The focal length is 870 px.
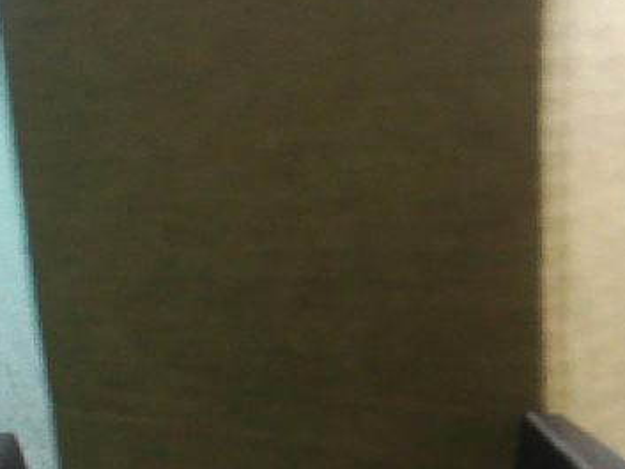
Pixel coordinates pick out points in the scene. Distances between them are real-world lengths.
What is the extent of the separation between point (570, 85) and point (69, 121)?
0.256ft

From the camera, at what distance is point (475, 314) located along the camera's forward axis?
121mm

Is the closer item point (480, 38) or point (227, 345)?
point (480, 38)

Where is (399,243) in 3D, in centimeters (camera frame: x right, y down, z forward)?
(1.2, 0.1, 12.4)

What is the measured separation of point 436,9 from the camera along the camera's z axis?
11.6cm

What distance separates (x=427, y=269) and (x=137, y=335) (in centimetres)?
5.2

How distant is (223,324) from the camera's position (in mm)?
138

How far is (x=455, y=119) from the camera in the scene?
118 mm

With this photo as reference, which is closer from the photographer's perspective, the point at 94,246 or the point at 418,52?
the point at 418,52

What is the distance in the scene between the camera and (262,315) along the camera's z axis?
13.4 cm

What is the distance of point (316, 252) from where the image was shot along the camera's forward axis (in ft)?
0.424

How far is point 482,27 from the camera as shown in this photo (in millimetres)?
114

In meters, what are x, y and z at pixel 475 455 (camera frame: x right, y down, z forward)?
(0.023, 0.031, 0.124)

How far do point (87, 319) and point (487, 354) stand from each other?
69 mm

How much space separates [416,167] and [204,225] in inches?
1.40

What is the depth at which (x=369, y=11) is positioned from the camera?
0.393ft

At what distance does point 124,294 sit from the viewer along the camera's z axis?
0.475ft

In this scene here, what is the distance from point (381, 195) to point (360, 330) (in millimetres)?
20

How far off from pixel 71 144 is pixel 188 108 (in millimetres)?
24

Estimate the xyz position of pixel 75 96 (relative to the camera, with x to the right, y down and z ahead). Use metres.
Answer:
(-0.039, -0.023, 0.142)
